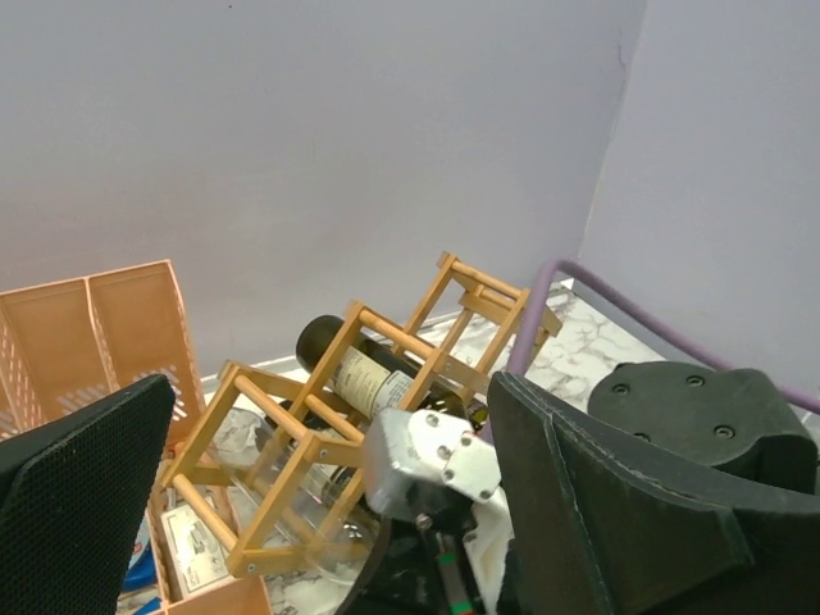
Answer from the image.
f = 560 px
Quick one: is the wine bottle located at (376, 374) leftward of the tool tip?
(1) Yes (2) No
2
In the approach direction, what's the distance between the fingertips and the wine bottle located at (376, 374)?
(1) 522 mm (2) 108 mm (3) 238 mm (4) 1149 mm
3
